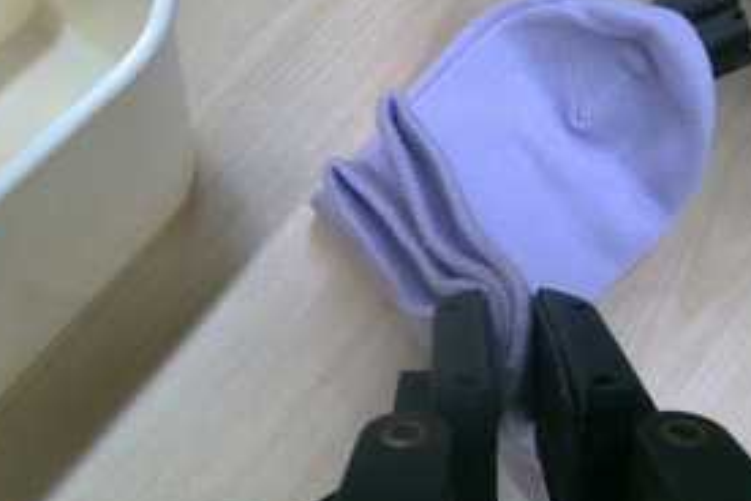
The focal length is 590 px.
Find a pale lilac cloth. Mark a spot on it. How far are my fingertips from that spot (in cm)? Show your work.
Where the fingertips would meet: at (505, 336), depth ≈ 11.2 cm
Pale lilac cloth: at (518, 186), depth ≈ 17.4 cm
Ahead = object depth − fingertip depth = 17.4 − 11.2 = 6.2 cm
Right of the fingertips ≈ 1.0 cm
Down from the fingertips ≈ -4.1 cm
Distance = √(ahead² + right² + down²) = √(6.2² + 1.0² + (-4.1)²) = 7.5 cm
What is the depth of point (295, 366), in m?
0.161
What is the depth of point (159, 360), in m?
0.151
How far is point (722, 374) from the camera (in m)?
0.198
